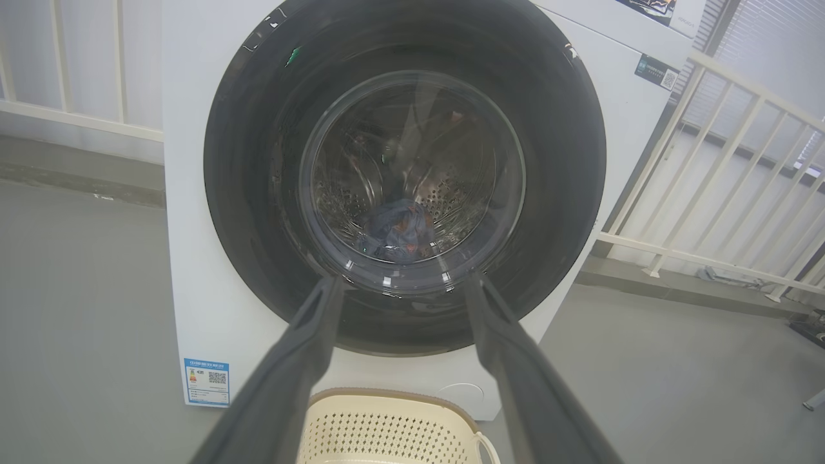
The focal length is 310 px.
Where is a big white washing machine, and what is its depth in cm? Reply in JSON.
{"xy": [405, 134], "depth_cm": 40.8}
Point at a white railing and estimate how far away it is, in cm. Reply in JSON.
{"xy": [755, 258], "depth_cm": 129.6}
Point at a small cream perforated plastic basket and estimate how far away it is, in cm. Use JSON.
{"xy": [368, 426], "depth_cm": 50.5}
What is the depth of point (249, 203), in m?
0.349
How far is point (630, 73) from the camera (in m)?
0.370
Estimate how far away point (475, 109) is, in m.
0.374
